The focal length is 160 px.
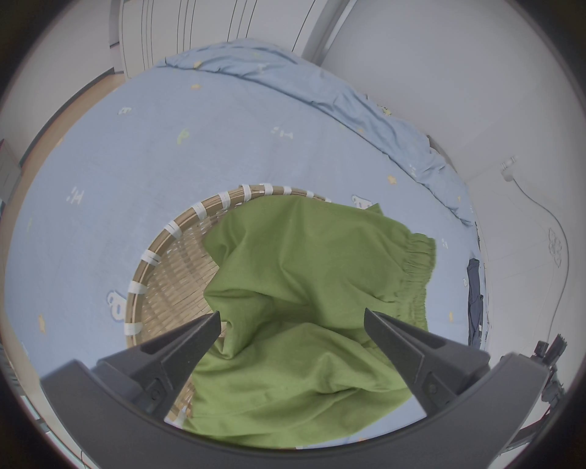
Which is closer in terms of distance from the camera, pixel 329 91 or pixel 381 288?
pixel 381 288

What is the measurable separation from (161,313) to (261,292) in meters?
0.095

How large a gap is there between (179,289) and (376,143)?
1.964 feet

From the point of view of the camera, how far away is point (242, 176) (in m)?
0.239

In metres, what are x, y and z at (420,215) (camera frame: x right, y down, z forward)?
(0.388, -0.058, 0.398)

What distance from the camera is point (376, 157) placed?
0.411 meters

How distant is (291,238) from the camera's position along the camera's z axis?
0.140 meters

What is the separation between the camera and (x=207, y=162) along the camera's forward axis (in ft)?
0.746

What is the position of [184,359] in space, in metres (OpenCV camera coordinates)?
(-0.047, 0.054, 0.049)

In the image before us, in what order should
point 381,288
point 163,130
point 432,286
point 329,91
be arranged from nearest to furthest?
point 381,288 < point 163,130 < point 432,286 < point 329,91

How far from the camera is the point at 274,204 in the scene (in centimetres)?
15.0

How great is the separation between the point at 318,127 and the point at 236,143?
231 millimetres

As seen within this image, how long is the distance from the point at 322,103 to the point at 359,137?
0.154 m

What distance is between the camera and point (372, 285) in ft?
0.428

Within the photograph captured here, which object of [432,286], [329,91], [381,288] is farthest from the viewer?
[329,91]

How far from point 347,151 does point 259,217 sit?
337 mm

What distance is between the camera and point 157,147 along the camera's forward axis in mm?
205

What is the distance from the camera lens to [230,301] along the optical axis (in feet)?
0.413

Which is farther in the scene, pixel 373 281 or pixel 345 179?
pixel 345 179

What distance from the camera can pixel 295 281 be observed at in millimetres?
137

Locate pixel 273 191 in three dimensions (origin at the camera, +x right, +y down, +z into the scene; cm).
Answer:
(-1.9, -4.5, 16.1)

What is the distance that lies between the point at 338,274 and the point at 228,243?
104 millimetres

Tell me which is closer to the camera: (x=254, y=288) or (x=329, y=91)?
(x=254, y=288)
